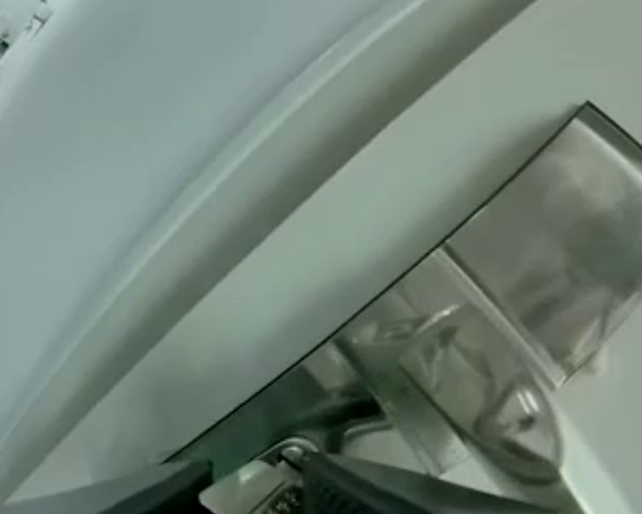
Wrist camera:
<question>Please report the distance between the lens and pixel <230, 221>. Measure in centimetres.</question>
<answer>~20.8cm</answer>
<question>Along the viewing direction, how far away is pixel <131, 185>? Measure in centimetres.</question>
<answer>~29.5cm</answer>
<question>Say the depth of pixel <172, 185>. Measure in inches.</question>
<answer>~10.4in</answer>
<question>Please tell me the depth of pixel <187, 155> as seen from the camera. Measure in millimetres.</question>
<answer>~272mm</answer>
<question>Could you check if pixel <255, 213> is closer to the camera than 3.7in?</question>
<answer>no</answer>
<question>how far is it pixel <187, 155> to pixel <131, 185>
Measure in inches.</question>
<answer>~3.1in</answer>
